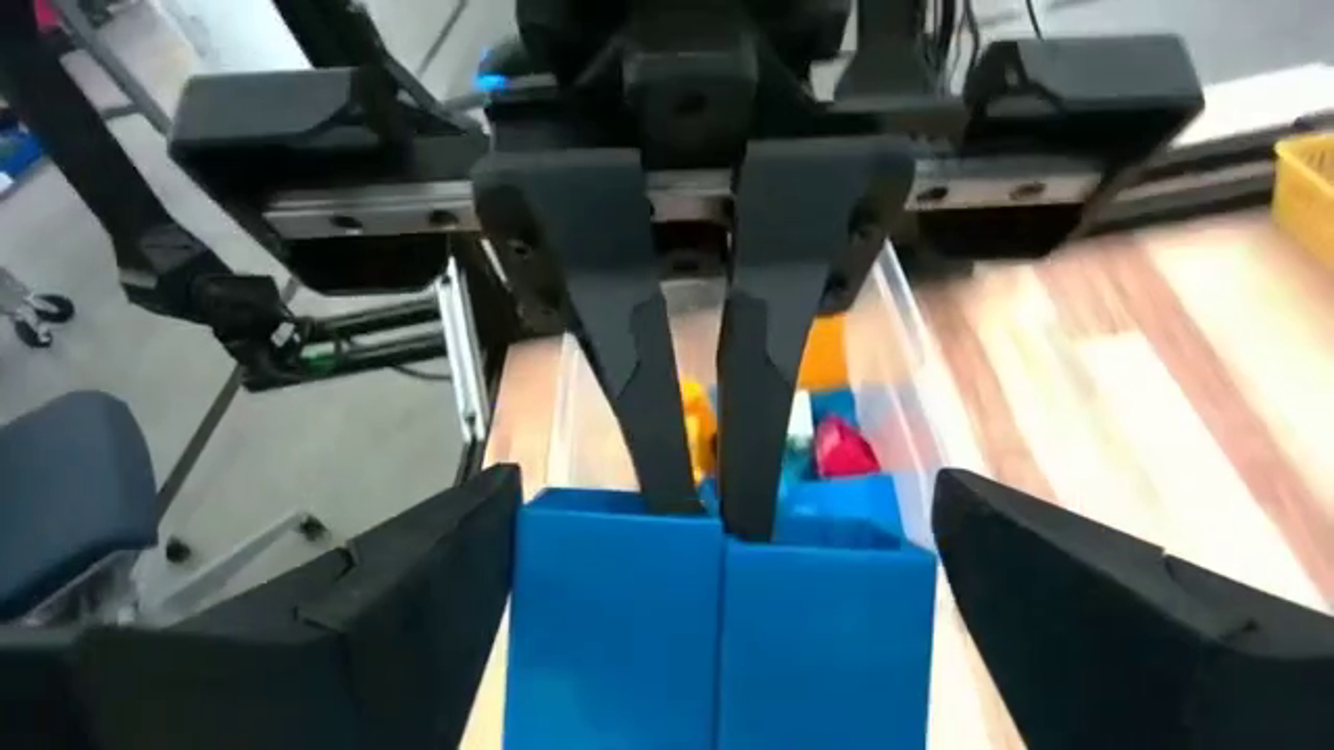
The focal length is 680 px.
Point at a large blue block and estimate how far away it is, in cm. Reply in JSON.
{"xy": [826, 590], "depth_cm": 9.7}
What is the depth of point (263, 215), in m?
0.135
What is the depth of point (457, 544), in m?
0.081
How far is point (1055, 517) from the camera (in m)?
0.086
